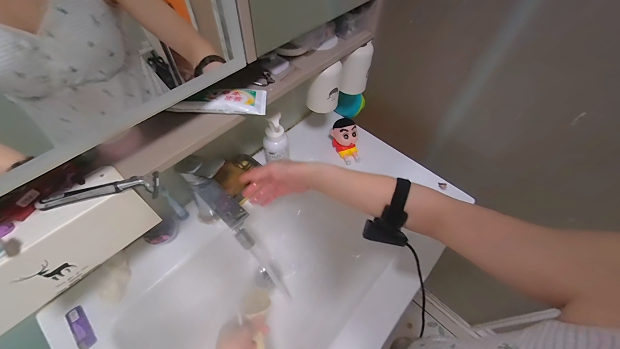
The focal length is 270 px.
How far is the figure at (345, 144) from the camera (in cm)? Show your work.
Edge pixels: (340, 118), (350, 165)
Actual size ≈ 12.4 cm
Size in the image = √((350 - 340)² + (165 - 118)²) = 48 px
Depth = focal length · actual size / size in the image = 270 · 12.4 / 48 = 69.8 cm
